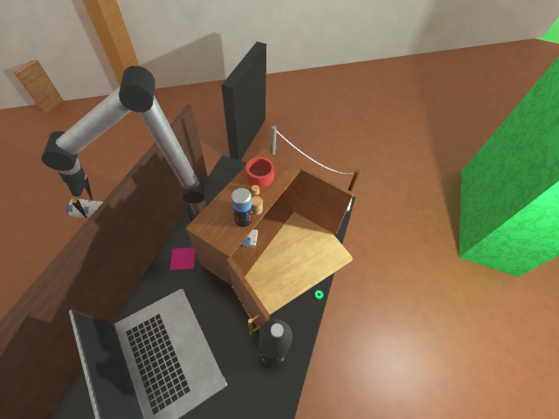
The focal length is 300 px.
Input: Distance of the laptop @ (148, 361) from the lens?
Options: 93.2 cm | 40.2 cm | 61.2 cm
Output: 93.2 cm
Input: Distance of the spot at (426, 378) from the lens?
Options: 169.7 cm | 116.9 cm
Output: 169.7 cm
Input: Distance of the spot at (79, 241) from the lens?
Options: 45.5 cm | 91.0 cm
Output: 91.0 cm
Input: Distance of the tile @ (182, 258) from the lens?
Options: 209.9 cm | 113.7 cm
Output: 113.7 cm
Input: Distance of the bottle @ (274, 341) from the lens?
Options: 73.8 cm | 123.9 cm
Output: 73.8 cm
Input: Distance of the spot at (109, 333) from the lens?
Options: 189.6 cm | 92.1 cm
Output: 92.1 cm
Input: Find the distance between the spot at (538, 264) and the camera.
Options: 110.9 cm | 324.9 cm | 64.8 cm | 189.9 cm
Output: 189.9 cm
